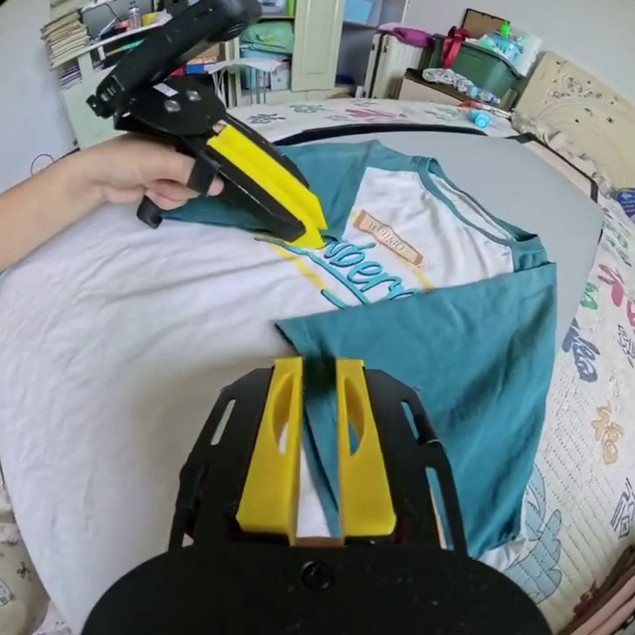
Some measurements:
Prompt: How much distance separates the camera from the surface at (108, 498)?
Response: 6.4 in

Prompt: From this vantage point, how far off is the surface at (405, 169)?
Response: 18.8 in

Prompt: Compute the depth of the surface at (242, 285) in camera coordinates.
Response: 11.4 in

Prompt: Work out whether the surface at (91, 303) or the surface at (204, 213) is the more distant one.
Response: The surface at (204, 213)

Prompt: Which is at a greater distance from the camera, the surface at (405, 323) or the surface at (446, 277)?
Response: The surface at (446, 277)

